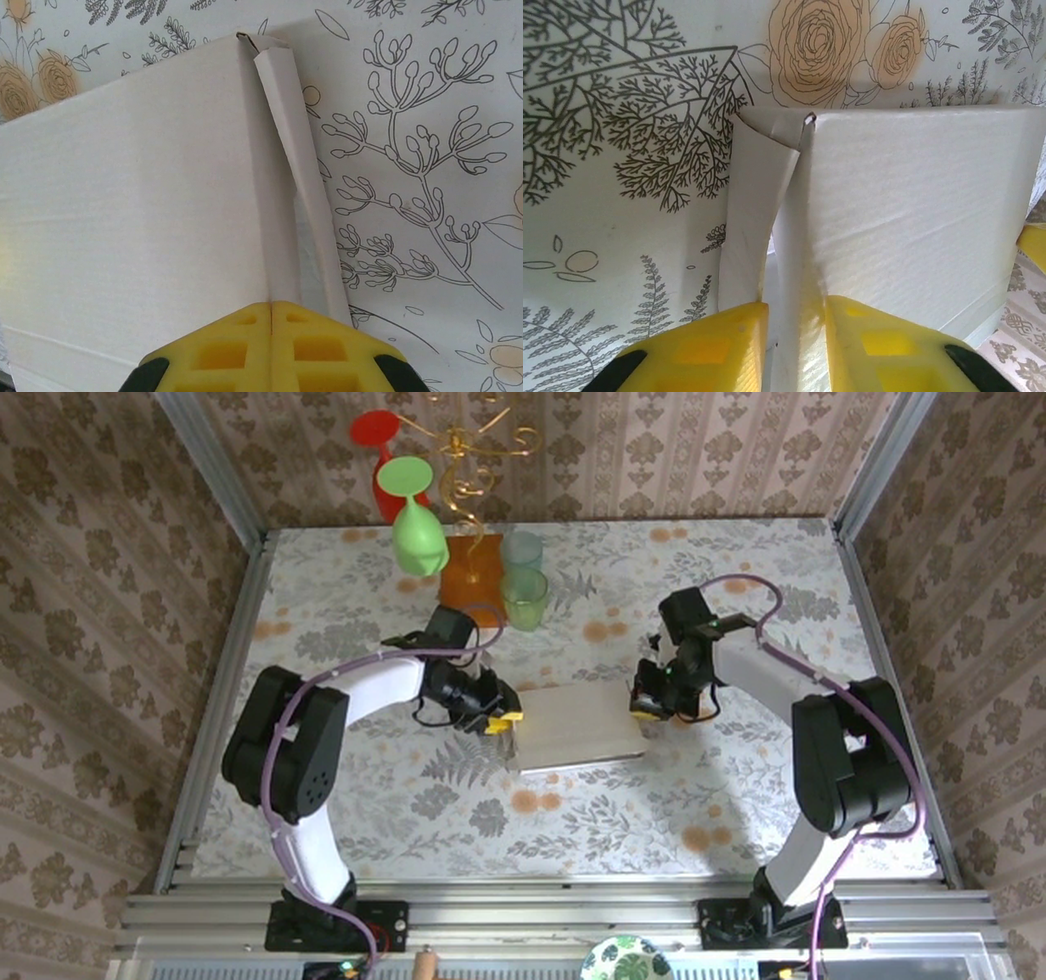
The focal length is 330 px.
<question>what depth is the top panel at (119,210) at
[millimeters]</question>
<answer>121 millimetres</answer>
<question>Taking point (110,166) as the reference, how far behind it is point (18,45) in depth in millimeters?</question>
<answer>50 millimetres</answer>
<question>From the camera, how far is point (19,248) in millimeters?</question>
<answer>170 millimetres</answer>
